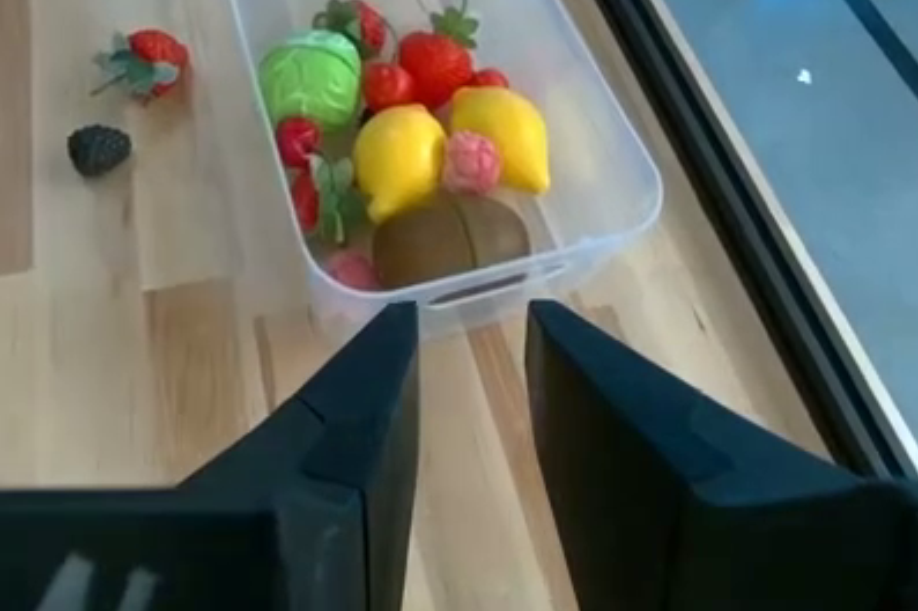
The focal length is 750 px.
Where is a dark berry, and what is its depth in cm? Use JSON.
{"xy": [102, 146], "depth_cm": 33.7}
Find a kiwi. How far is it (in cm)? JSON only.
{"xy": [445, 239], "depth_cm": 30.5}
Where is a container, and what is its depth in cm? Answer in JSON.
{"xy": [433, 109], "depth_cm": 36.3}
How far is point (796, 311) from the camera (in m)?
0.338
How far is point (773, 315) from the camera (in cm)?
34.7
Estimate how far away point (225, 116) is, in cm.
37.3
